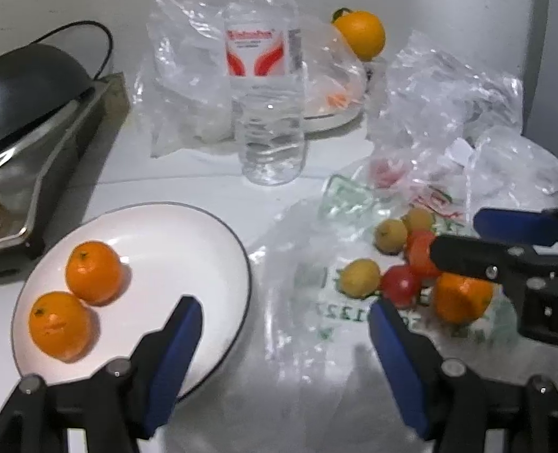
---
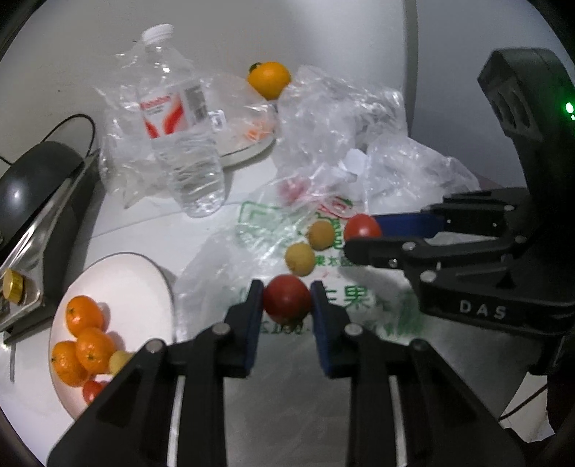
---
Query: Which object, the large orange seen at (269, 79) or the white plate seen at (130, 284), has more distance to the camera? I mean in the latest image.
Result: large orange
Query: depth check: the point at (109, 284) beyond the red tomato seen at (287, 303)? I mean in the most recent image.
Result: yep
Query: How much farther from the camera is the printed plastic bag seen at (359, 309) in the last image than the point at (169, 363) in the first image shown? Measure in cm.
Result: 7.6
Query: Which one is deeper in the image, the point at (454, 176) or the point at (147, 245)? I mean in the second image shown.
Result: point at (147, 245)
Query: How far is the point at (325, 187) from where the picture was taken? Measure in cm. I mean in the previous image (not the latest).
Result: 26.6
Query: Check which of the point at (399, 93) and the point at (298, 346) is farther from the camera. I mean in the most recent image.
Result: point at (399, 93)
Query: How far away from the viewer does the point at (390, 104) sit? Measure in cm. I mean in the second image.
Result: 17.8
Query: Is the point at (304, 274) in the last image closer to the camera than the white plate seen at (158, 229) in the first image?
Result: yep
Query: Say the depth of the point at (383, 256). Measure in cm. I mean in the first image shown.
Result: 23.6
